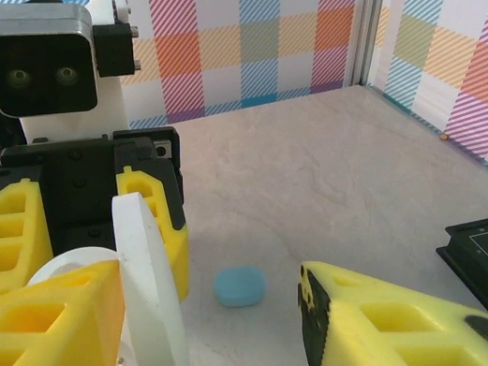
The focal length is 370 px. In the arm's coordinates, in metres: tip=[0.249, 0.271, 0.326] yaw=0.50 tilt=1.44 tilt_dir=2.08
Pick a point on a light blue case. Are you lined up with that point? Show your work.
Light blue case: pixel (239, 286)
Where the gripper would land if lowered vertically: below the picture
Error right in the picture ~ 0.023 m
Error up in the picture ~ 0.196 m
Picture right, in the arm's axes = (cos(yaw), sin(yaw)) = (cos(0.50), sin(0.50)) = (0.878, 0.479)
Picture up, in the arm's axes = (-sin(yaw), cos(yaw)) = (-0.479, 0.878)
Move = error right * picture right + error up * picture up = 0.023 * (0.878, 0.479) + 0.196 * (-0.479, 0.878) = (-0.074, 0.183) m
Goal = tip + move = (0.249, 0.271) + (-0.074, 0.183) = (0.175, 0.454) m
Distance to move = sqrt((-0.074)**2 + 0.183**2) = 0.197 m
Lined up (within 0.02 m)? 0.197 >= 0.02, so no
